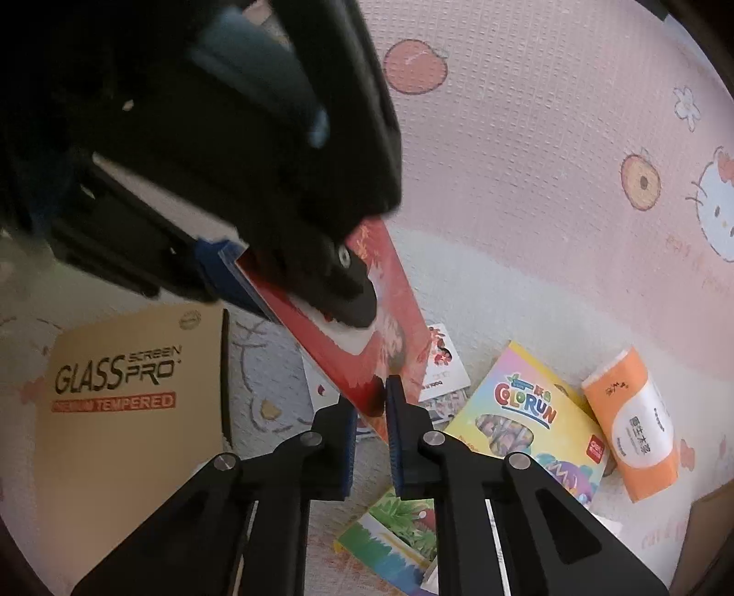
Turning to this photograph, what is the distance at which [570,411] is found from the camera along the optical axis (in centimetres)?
16.6

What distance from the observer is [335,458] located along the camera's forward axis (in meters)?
0.077

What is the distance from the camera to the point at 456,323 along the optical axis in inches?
8.94

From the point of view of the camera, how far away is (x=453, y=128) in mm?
260

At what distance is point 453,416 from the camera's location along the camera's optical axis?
0.165 m

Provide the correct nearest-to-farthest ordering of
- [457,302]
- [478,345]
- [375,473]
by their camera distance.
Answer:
1. [375,473]
2. [478,345]
3. [457,302]

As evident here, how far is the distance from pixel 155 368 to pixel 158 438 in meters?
0.052

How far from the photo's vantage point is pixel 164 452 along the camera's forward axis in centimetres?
12.3

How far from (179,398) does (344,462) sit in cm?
13.6

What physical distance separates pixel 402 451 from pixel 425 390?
0.335ft

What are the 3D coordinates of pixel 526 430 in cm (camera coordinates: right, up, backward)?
(10.6, -8.1, -15.7)

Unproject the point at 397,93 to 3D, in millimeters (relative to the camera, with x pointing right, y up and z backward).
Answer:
(32, 249, -255)

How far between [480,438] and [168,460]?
0.632 ft

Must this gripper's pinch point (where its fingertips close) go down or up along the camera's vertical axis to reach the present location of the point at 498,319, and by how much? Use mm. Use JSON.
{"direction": "up", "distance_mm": 28}

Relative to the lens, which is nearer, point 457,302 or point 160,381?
point 160,381

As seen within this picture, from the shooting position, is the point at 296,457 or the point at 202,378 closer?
the point at 296,457

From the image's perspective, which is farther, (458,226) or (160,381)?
(458,226)

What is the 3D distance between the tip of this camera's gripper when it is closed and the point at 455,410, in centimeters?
7.3

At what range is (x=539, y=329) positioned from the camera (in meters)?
0.233

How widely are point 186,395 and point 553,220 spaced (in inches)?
15.27

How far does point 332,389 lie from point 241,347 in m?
0.076

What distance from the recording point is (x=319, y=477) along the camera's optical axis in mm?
69

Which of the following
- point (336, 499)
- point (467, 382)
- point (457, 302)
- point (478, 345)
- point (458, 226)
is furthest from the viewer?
point (458, 226)

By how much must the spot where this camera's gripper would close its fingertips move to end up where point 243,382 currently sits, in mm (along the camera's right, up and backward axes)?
(-88, -14, -51)

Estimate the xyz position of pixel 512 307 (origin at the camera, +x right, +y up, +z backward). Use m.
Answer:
(0.137, 0.002, -0.247)

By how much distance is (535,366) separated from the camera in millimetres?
190

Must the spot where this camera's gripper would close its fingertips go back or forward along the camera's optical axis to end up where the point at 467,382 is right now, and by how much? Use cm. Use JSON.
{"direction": "forward", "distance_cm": 5.3}
